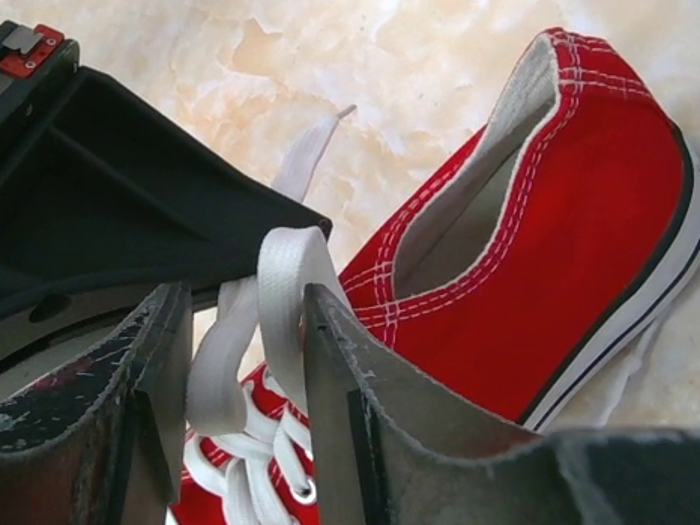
Input: If this photo were mirrored left-to-right, would the shoe located at (532, 259) then appear to the left of the white shoelace located at (262, 300)?
Output: yes
Input: If you nudge a selection box from the shoe located at (532, 259) to the white shoelace located at (262, 300) on this image using arrow keys, do you press right or left?
Output: left
